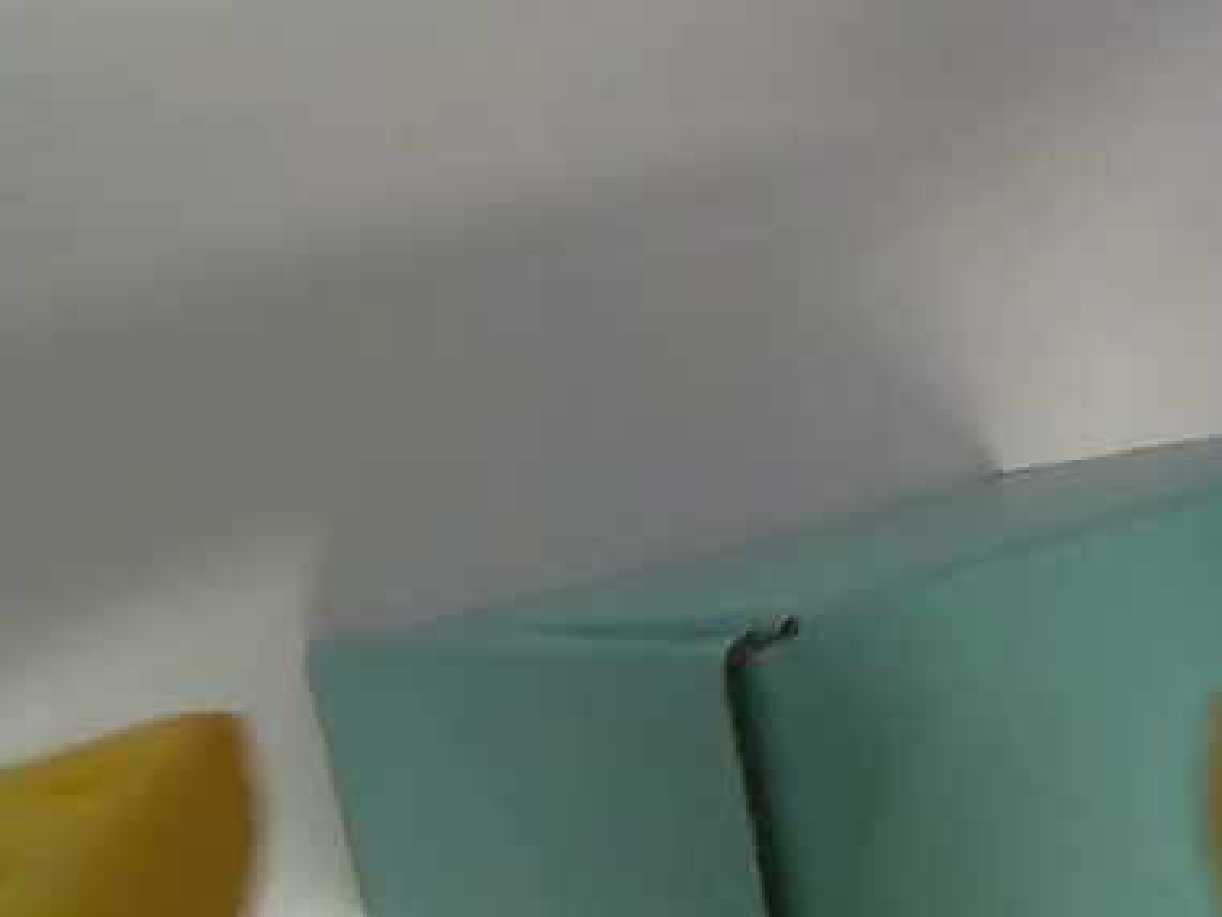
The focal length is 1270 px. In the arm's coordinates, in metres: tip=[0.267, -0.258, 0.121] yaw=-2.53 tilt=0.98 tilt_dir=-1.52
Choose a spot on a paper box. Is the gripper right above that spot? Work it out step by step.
Paper box: at (828, 802)
Spot straight below the gripper: (235, 748)
Offset right in the picture ≈ 0.014 m
Offset up in the picture ≈ -0.003 m
Picture right, in the arm's axes = (cos(yaw), sin(yaw)) = (cos(-2.53), sin(-2.53)) = (-0.819, -0.574)
Picture up, in the arm's axes = (-sin(yaw), cos(yaw)) = (0.574, -0.819)
Move = offset right * picture right + offset up * picture up = 0.014 * (-0.819, -0.574) + (-0.003) * (0.574, -0.819) = (-0.013, -0.006) m
New position = tip + move = (0.267, -0.258) + (-0.013, -0.006) = (0.254, -0.264) m
Length of the move = sqrt((-0.013)^2 + (-0.006)^2) = 0.014 m
Lined up (within 0.02 m)? 0.014 < 0.02, so yes
